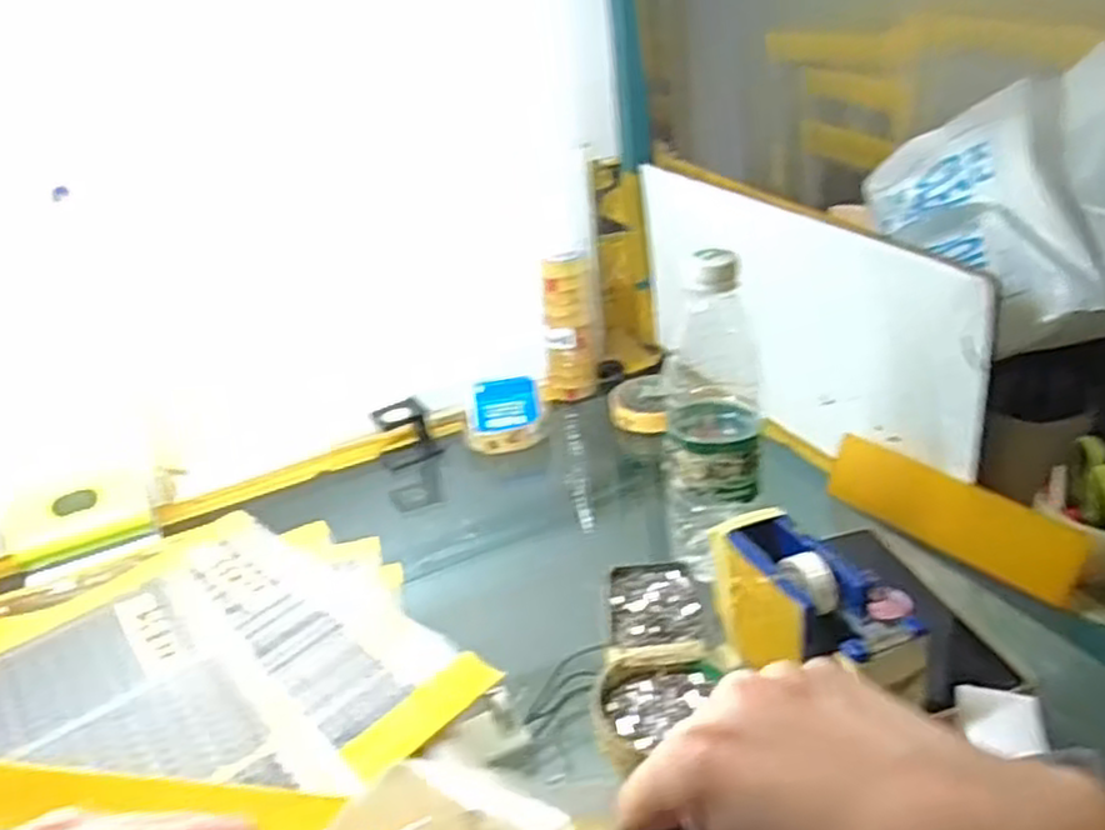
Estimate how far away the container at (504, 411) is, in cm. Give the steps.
Opposite edges: (504, 378), (504, 453)
Real size ≈ 7.0 cm
Size in pixels = 453 - 378 = 75 px
Focal length ≈ 880 px
Distance from the camera = focal length · real size / size in pixels = 880 · 7.0 / 75 = 82.1 cm
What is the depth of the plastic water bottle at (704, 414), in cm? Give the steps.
Opposite edges: (709, 247), (709, 581)
Real size ≈ 21.9 cm
Size in pixels = 581 - 247 = 334 px
Distance from the camera = focal length · real size / size in pixels = 880 · 21.9 / 334 = 57.7 cm
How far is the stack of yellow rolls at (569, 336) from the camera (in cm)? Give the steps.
Opposite edges: (566, 252), (572, 402)
Real size ≈ 15.1 cm
Size in pixels = √((572 - 566)² + (402 - 252)²) = 150 px
Distance from the camera = focal length · real size / size in pixels = 880 · 15.1 / 150 = 88.6 cm
